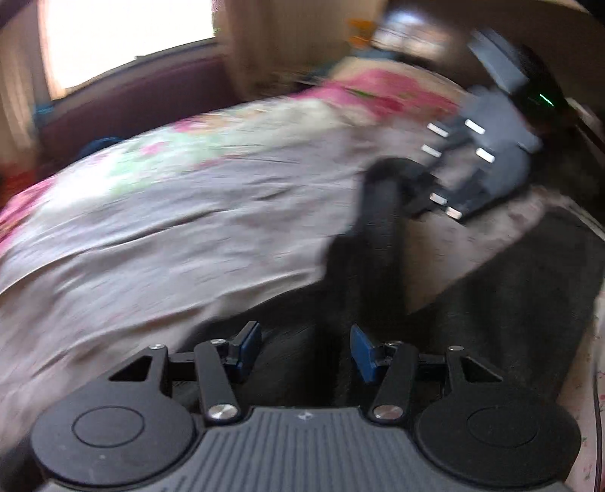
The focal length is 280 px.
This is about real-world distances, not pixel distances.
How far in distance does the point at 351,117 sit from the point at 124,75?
187.3cm

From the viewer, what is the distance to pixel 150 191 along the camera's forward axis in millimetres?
492

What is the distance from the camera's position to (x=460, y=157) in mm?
519

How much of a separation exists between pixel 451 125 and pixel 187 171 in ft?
1.670

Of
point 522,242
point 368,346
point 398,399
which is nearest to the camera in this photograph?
point 398,399

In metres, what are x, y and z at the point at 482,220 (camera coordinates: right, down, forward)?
(0.256, -0.060, 0.346)

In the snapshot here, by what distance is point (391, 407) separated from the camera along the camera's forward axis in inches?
2.40

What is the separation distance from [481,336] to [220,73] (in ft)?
7.116

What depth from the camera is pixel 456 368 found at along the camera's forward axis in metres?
0.075

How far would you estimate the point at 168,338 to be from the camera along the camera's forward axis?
9.29 inches

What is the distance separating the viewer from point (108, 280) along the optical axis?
0.306 metres

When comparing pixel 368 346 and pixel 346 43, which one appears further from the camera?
pixel 346 43

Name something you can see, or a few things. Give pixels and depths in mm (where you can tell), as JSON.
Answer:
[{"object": "bright window", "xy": [125, 38]}, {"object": "pale floral bedsheet", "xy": [188, 208], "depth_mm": 425}]

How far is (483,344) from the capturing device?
0.207 metres

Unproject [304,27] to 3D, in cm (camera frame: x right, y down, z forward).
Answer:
(-1.0, -184.6, 165.2)

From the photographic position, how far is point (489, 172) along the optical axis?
158 mm

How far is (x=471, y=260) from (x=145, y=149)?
3.009 feet

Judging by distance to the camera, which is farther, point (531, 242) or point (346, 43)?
point (346, 43)
